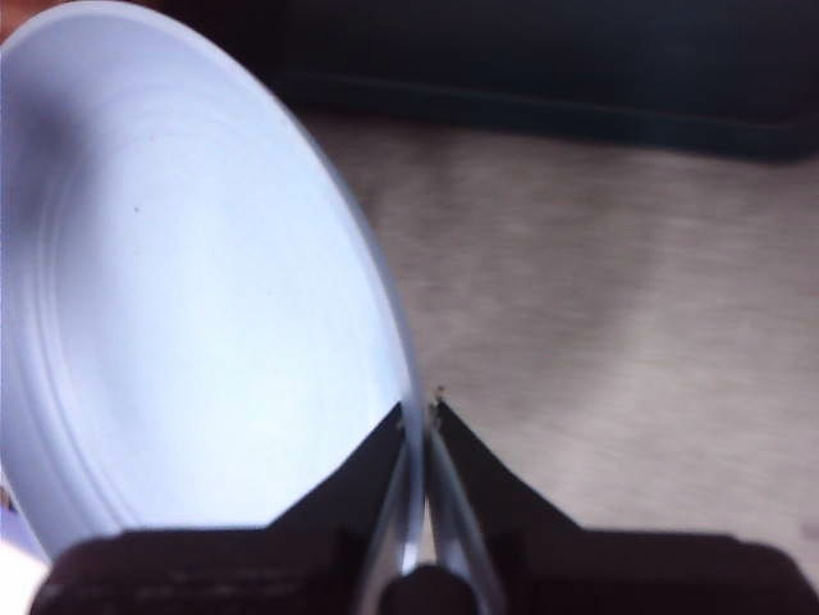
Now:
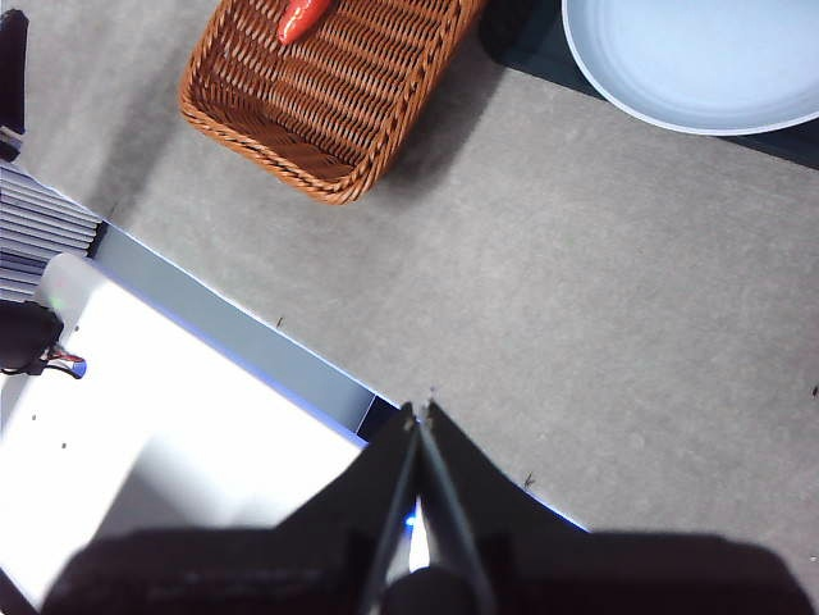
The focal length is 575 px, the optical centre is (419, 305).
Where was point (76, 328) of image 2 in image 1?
out of view
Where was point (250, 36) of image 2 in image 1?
out of view
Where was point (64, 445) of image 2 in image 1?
out of view
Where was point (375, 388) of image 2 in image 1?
hidden
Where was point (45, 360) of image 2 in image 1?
out of view
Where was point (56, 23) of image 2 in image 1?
out of view
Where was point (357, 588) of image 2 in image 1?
on the gripper
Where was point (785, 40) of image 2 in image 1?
out of view
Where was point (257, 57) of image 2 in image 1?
out of view
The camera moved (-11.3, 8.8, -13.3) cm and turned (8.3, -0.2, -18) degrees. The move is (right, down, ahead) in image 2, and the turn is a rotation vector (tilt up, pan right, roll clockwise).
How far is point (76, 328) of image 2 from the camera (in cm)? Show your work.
In image 1: out of view, so can't triangulate
Depth ≈ 52.2 cm
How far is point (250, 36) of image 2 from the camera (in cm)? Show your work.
In image 1: out of view, so can't triangulate
Depth ≈ 44.1 cm
